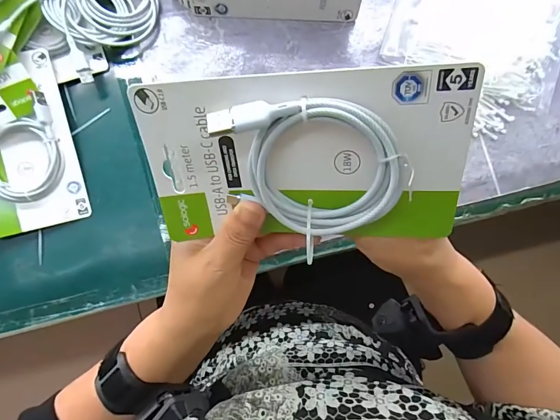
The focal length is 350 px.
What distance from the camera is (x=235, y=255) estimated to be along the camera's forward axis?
0.23 meters

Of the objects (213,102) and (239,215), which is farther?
(239,215)

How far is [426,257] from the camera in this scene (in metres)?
0.23

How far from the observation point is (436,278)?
9.68 inches

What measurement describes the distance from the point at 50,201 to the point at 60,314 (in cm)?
11.5

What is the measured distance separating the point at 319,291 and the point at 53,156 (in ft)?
1.41

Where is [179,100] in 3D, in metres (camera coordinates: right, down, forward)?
(-0.054, -0.059, 0.194)

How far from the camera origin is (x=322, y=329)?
41.5 cm

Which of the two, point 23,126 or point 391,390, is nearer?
point 391,390

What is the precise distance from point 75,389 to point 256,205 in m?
0.22

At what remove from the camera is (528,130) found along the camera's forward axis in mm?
388

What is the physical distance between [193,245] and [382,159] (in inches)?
5.26

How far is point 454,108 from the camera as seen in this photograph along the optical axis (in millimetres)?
174

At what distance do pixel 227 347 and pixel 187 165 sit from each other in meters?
0.28

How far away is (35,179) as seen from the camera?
0.36 m

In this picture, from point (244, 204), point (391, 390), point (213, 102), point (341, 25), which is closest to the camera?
point (213, 102)

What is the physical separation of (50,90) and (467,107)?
0.40m

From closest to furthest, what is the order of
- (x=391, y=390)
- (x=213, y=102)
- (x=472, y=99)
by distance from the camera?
1. (x=472, y=99)
2. (x=213, y=102)
3. (x=391, y=390)

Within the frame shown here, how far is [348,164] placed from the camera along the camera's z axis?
0.20 m

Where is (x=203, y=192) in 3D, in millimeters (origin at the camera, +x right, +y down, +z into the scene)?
(-49, -11, 224)

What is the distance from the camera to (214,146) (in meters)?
0.21

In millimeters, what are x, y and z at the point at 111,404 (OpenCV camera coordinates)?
(-124, 143, 258)

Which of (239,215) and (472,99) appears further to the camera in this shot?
(239,215)
